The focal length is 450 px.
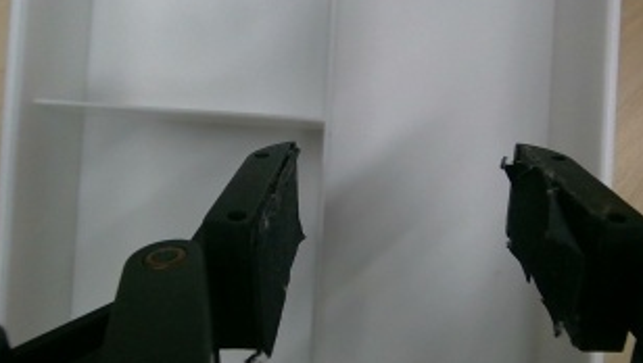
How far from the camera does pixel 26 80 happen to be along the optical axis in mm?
121

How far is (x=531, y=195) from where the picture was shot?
0.286 feet

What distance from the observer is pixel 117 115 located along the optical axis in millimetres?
148

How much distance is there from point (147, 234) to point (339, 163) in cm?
6.5

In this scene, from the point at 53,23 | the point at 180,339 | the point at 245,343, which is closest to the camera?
the point at 180,339

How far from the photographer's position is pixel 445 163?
0.487 feet

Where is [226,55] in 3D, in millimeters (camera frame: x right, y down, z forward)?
(-30, -41, 147)

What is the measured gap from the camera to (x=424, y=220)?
0.150 metres

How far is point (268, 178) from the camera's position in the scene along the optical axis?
87 mm

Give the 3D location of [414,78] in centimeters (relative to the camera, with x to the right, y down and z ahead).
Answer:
(3.1, -3.4, 14.7)

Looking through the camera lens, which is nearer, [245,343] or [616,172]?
[245,343]

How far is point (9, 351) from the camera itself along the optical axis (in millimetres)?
62

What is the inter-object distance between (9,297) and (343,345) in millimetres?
94

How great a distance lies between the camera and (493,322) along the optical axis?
151 millimetres

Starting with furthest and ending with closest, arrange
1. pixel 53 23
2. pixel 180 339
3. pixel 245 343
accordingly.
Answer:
pixel 53 23, pixel 245 343, pixel 180 339

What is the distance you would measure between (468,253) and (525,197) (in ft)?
0.211

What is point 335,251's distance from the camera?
0.495 ft

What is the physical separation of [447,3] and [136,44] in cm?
10.2

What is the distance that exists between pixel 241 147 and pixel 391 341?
81mm

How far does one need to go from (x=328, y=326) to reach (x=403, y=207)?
4.6 cm

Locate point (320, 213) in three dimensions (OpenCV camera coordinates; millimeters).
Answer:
(0, 10, 148)

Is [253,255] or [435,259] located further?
[435,259]

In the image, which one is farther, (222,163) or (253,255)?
(222,163)
